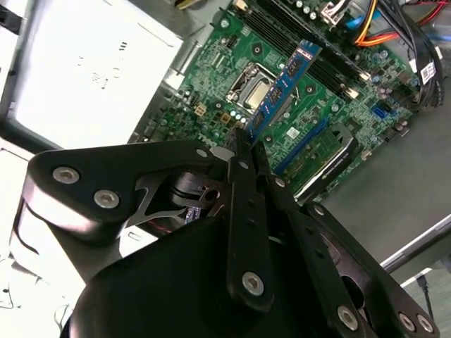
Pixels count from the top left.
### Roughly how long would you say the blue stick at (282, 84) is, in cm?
~5.8 cm

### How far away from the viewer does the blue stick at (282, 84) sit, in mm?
~152 mm

